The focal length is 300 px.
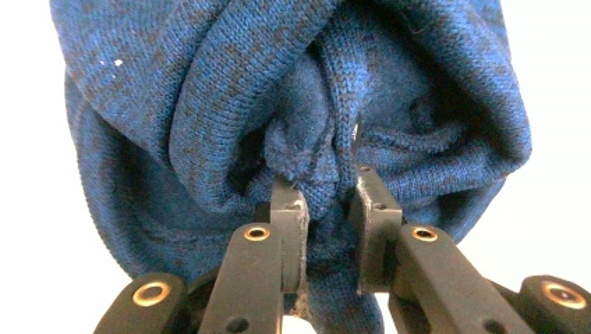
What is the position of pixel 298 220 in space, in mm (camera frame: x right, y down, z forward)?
(1, 14, 81)

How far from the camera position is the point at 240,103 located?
0.262ft

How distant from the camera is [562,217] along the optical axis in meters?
0.169

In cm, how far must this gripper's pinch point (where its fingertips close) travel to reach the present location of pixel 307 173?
2.7

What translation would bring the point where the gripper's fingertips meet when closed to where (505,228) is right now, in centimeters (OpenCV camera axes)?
(10.5, 2.6, 5.0)

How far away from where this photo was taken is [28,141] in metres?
0.137

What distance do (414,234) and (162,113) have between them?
0.247 ft

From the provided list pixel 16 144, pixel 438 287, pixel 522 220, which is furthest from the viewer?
pixel 522 220

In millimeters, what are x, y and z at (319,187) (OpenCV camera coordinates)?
(7, 6, 90)

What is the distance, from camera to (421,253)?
0.216 ft

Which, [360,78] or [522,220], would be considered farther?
[522,220]

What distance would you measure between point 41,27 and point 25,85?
0.030m

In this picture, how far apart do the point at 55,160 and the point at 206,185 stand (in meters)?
0.097

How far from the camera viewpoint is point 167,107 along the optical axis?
3.40 inches

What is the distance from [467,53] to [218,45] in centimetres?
6.6

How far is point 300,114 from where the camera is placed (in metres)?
0.089

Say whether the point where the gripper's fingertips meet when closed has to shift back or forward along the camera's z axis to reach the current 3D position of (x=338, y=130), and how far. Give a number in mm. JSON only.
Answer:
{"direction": "back", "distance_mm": 25}

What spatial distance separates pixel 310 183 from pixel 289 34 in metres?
0.041

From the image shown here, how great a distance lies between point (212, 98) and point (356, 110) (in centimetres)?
4.0

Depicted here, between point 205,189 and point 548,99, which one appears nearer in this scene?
point 205,189

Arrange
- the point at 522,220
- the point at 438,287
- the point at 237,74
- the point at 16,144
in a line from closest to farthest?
the point at 438,287 < the point at 237,74 < the point at 16,144 < the point at 522,220

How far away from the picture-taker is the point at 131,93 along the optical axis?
0.296 ft

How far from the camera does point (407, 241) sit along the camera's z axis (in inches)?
2.76

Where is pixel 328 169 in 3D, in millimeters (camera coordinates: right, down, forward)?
(10, 1, 89)

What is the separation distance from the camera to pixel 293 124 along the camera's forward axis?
91 mm

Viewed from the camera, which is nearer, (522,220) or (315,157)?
(315,157)

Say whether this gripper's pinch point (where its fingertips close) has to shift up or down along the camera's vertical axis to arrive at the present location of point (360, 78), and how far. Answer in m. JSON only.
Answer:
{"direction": "up", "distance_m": 0.033}
